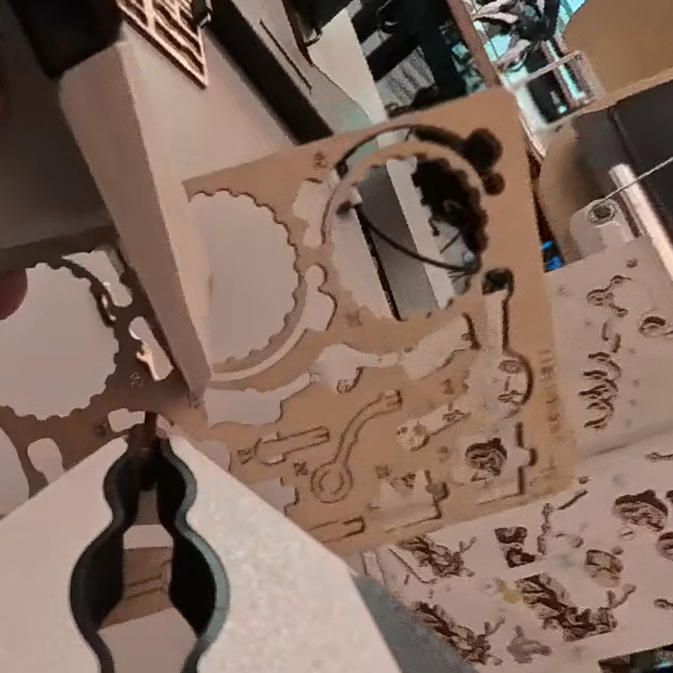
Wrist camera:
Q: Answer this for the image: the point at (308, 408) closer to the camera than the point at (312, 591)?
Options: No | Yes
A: No
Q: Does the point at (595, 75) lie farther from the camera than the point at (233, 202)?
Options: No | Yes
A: Yes
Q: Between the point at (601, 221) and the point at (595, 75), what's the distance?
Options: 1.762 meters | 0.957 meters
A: 1.762 meters
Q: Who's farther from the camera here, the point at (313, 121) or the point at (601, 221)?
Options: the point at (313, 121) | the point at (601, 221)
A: the point at (313, 121)
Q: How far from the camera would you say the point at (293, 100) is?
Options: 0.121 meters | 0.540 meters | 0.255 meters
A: 0.540 meters
